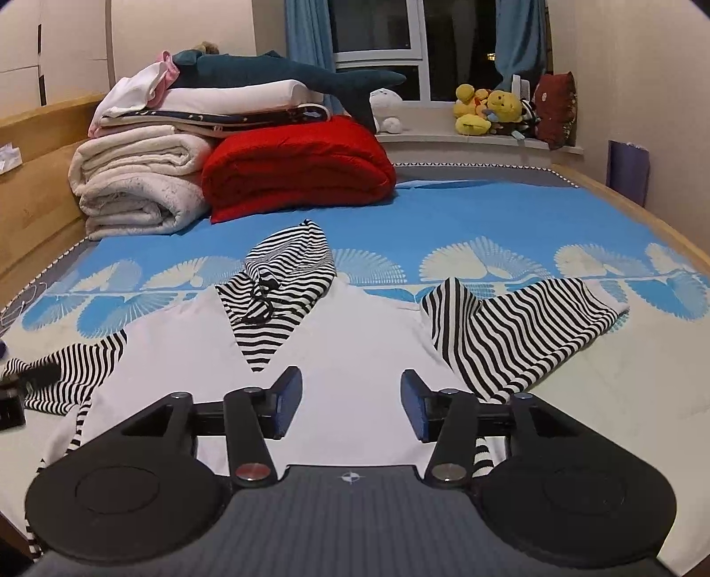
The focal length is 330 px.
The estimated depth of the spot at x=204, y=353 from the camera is 444 mm.
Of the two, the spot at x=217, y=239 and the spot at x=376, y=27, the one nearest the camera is the spot at x=217, y=239.
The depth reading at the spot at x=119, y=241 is 902 mm.
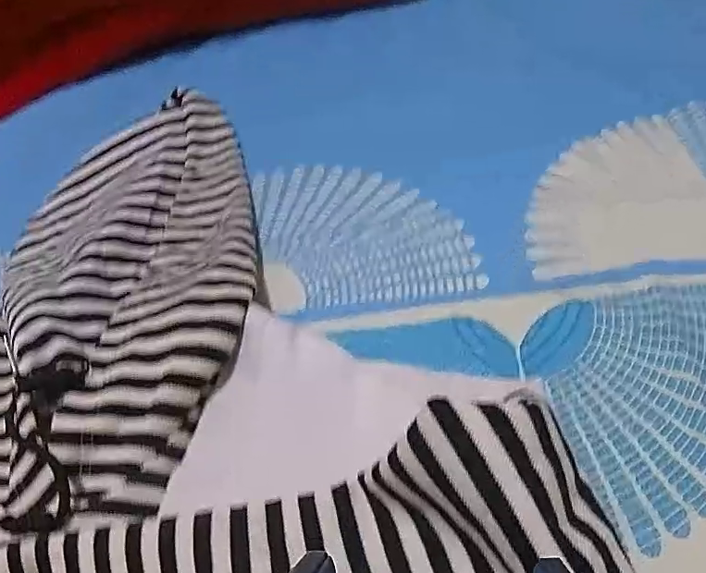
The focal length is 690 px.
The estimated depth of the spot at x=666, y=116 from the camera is 453 mm.
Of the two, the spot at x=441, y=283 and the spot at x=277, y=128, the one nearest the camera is the spot at x=441, y=283.
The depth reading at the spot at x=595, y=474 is 277 mm.
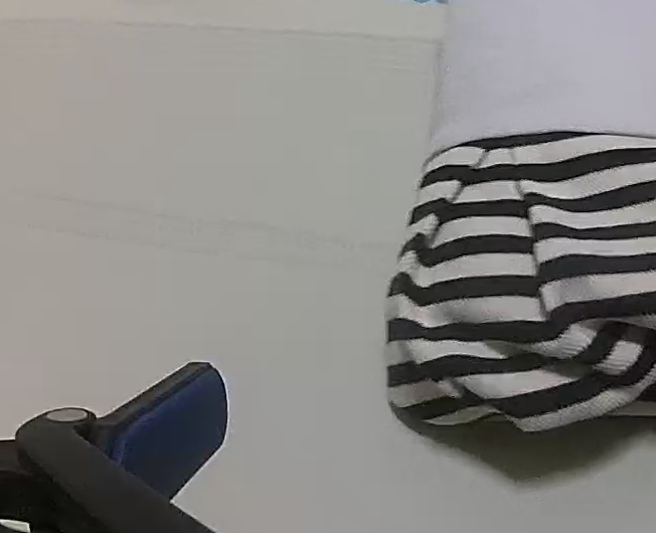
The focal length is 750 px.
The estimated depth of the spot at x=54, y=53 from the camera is 431 mm.
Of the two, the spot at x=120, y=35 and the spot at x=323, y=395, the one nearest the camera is the spot at x=323, y=395.
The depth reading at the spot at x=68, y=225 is 353 mm.
